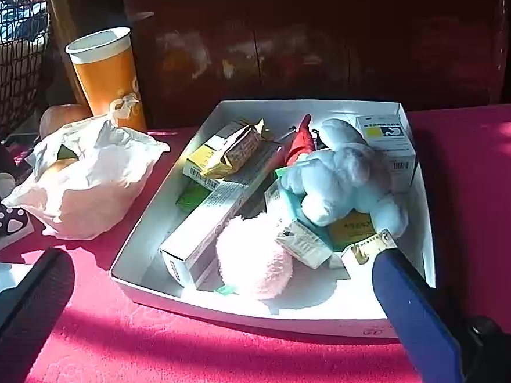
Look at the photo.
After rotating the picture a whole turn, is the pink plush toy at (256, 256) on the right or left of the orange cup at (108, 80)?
right
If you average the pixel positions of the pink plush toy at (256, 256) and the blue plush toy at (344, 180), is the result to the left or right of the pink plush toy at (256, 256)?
right
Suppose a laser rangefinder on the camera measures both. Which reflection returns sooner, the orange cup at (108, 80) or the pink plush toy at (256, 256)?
the pink plush toy
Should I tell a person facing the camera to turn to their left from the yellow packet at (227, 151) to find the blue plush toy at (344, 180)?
yes
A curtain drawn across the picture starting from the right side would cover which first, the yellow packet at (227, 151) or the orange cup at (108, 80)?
the yellow packet
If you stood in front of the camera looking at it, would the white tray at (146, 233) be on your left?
no
